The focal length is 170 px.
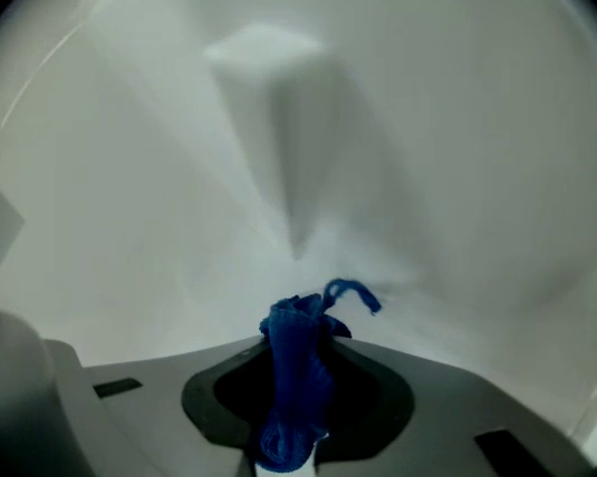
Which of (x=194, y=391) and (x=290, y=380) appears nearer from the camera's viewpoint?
(x=194, y=391)

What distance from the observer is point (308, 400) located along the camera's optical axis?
0.066m

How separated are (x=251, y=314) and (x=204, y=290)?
0.060 m

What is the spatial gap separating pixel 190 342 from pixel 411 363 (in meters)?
0.219

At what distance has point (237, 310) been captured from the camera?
0.534ft

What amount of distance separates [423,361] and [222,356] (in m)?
0.094

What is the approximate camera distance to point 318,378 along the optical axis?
0.070 metres

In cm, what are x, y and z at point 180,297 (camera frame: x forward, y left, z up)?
(16.6, 13.7, -6.5)

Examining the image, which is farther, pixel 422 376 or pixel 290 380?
pixel 290 380

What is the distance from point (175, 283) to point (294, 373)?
16.6cm

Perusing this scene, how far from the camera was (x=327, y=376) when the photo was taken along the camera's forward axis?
70 mm

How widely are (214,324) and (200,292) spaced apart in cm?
4.0

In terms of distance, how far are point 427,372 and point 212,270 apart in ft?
0.624

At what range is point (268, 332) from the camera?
0.090 meters

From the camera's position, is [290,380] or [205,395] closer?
[205,395]

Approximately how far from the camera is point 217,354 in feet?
0.216

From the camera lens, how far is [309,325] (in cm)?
8.6

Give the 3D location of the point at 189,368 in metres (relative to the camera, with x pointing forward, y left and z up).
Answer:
(0.052, 0.047, -0.054)

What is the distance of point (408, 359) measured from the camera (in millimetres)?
57

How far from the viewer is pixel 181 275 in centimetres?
16.5

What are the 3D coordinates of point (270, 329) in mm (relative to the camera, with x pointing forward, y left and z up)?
(86, 16, -51)
